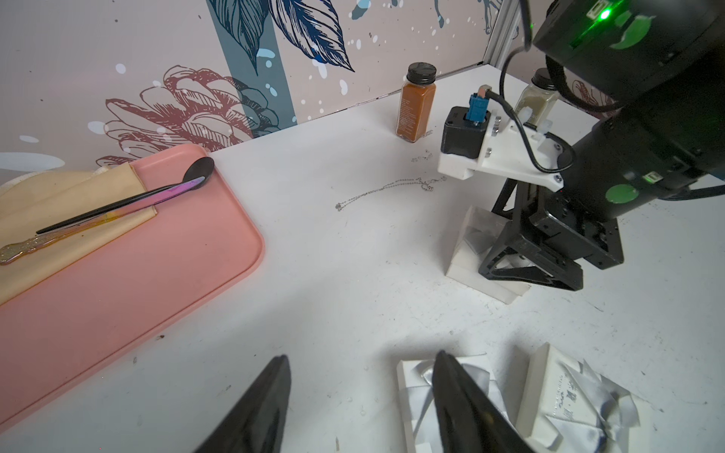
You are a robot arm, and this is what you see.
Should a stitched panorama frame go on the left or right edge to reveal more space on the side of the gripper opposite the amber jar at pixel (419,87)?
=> left
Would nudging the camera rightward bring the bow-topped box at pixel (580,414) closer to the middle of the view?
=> yes
